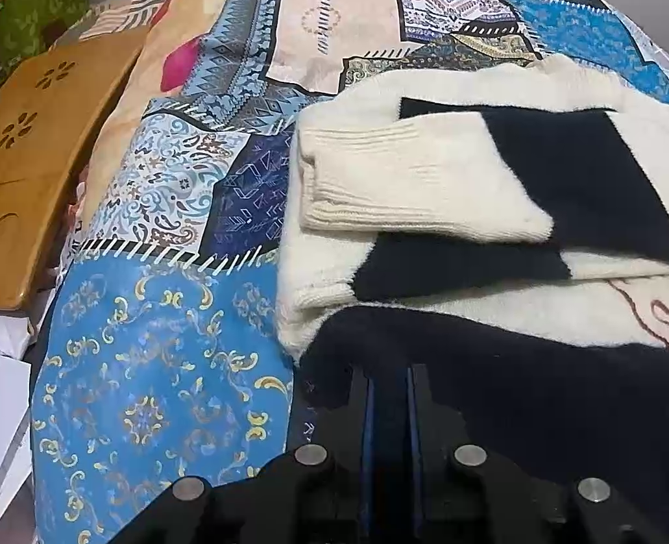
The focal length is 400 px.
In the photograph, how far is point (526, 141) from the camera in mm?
213

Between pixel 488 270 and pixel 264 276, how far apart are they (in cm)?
11.9

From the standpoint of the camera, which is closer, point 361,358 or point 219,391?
point 361,358

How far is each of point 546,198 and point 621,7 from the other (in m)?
1.757

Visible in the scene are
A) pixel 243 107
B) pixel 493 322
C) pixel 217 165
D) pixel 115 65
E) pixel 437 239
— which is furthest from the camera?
pixel 115 65

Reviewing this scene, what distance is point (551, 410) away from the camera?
10.5cm

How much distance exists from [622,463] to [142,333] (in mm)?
247

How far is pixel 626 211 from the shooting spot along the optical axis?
17.8 centimetres

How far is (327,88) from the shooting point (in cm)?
41.8

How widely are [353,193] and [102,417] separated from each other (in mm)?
190

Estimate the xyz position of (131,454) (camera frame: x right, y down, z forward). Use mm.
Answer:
(-115, 97, 182)

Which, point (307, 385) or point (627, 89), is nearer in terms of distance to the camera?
point (307, 385)

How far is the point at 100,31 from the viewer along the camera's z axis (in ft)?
1.988

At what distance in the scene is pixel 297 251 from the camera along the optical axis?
185mm

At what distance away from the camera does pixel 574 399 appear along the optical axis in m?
0.104

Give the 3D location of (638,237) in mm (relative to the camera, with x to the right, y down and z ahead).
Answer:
(164, -20, 170)

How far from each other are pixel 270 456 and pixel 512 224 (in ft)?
0.516

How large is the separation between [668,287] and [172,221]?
310 millimetres

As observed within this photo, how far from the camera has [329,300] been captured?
170mm

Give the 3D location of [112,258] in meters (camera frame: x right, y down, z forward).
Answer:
(-0.149, -0.010, 0.236)

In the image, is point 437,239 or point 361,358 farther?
point 437,239

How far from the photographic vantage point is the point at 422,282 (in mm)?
174

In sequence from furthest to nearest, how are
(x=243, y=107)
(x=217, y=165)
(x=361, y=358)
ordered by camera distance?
(x=243, y=107), (x=217, y=165), (x=361, y=358)
